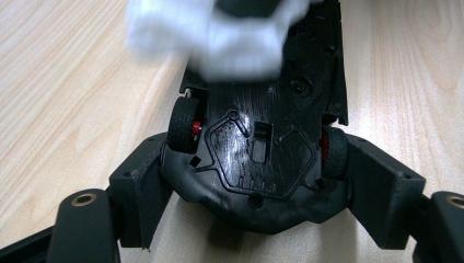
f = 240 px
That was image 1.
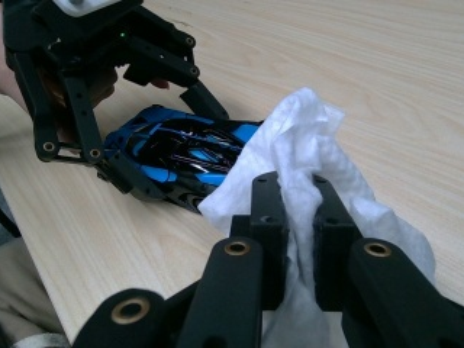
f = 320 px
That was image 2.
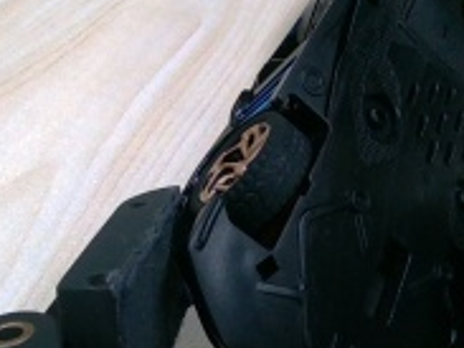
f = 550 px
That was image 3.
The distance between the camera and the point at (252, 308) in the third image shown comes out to three inches.
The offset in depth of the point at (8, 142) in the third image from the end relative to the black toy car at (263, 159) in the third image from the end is two inches.
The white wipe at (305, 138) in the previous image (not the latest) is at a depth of four inches.
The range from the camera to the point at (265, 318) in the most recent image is three inches.
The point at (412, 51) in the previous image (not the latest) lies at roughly ten inches from the camera.
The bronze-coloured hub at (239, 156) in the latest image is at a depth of three inches.
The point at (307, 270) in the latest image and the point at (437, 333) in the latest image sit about one inch from each other.
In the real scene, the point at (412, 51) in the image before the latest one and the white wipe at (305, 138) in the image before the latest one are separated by nine inches, point to point.
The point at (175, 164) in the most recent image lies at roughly six inches from the camera.
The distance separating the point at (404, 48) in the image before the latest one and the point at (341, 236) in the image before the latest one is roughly ten inches.
